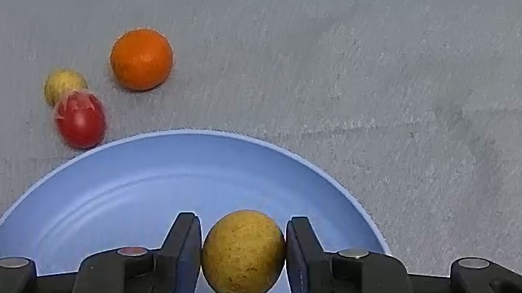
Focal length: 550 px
If the small yellow-green fruit near <61, 81> stays put, which way does the orange near <142, 54> go to reach it, right or left?

left

Picture the camera frozen in place: which way must the light blue plate near <118, 195> move to reach the horizontal centre of the image?

right

Does the orange near <142, 54> exceed the width that fits between gripper fingers opened to 5.2 cm? Return a boolean.

False

